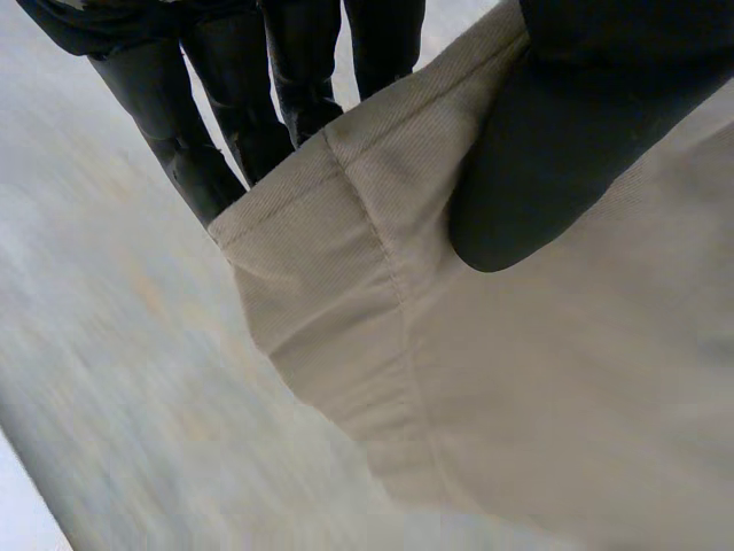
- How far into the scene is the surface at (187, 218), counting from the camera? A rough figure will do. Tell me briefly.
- 558 millimetres, roughly.
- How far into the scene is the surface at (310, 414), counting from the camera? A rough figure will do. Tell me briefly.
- 526 millimetres, roughly.
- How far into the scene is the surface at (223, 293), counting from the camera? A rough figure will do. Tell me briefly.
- 541 millimetres, roughly.
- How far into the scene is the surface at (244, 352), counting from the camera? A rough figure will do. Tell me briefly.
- 530 millimetres, roughly.
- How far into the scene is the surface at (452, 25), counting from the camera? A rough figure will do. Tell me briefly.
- 642 millimetres, roughly.
